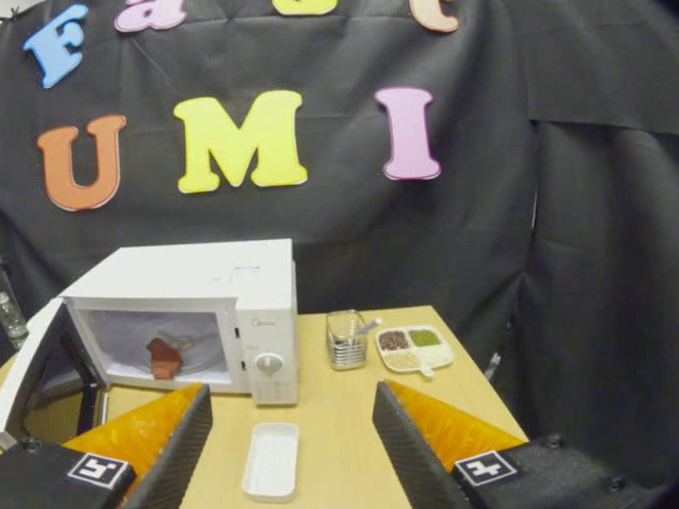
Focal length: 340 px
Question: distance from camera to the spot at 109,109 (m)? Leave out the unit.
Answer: 0.685

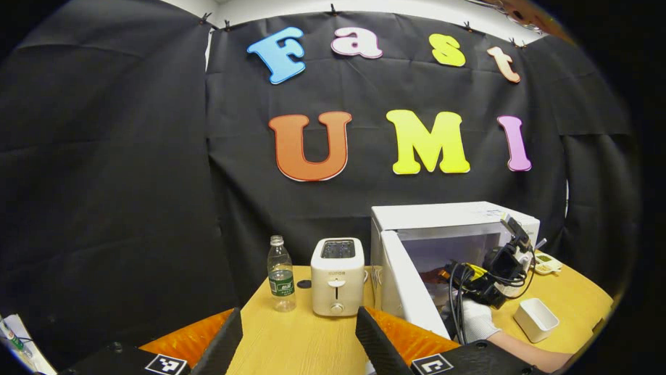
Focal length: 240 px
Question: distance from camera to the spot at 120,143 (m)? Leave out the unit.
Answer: 0.451

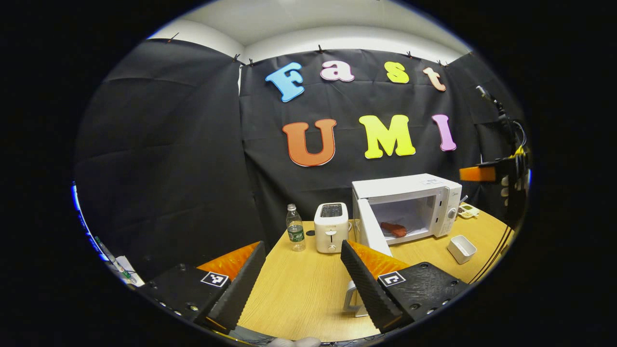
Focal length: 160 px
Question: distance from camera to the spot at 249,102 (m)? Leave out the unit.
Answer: 0.789

